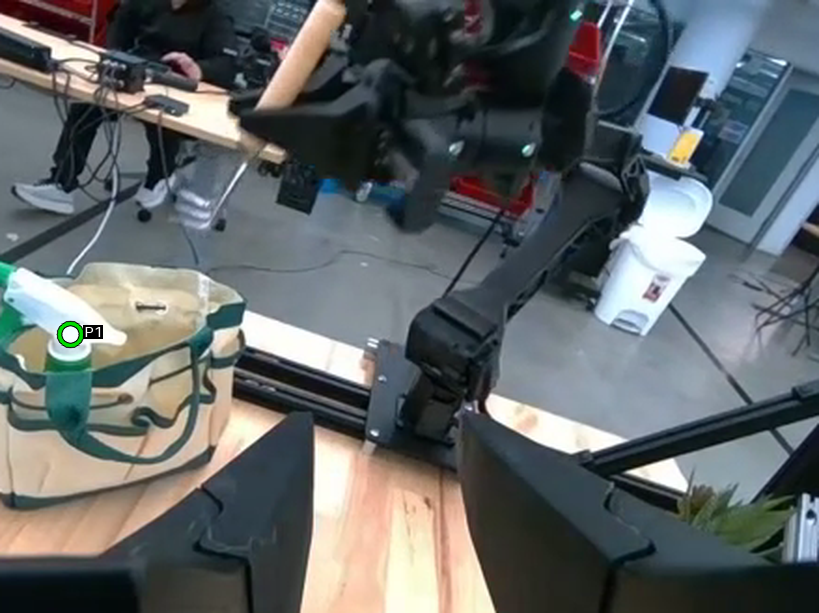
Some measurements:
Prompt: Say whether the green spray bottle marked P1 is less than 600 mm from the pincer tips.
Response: Yes

